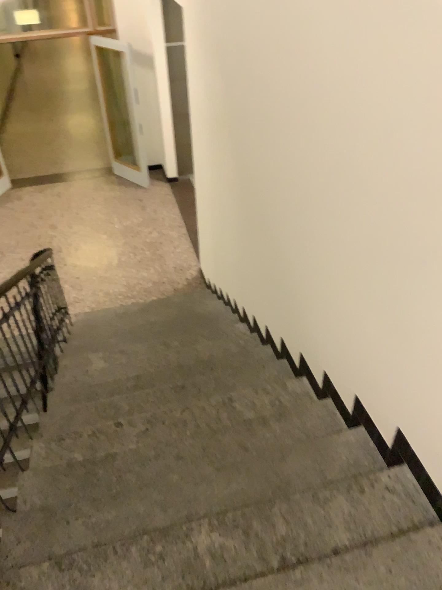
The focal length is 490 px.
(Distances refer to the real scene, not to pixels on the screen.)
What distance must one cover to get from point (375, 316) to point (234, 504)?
925 millimetres

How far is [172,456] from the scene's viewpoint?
229 centimetres

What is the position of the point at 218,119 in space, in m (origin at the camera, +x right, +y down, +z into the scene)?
(-0.01, -1.36, 3.98)

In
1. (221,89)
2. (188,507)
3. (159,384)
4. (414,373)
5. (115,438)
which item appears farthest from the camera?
(221,89)

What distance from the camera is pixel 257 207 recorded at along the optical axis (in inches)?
131

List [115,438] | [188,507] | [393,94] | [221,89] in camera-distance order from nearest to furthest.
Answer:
[393,94] → [188,507] → [115,438] → [221,89]

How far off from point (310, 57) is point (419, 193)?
889 mm

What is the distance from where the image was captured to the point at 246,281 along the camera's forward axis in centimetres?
397

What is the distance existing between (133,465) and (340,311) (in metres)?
1.19

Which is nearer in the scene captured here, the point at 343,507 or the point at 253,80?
the point at 343,507

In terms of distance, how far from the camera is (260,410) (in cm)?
262

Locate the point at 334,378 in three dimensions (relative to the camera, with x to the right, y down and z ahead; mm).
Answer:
(596, 467, 2578)

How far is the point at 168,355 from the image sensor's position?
145 inches

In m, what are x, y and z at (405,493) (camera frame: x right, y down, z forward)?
(0.68, 0.75, 1.81)

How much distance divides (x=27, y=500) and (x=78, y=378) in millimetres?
1371

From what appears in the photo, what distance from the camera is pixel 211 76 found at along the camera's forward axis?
3.78m

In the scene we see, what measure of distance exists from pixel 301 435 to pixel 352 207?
1066 millimetres

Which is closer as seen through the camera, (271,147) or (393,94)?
(393,94)

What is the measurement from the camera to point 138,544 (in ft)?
5.65

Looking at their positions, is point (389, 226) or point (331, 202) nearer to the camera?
point (389, 226)

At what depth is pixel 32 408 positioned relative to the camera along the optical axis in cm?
293

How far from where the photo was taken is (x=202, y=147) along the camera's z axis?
4410 millimetres

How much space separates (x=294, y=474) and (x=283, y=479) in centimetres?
5
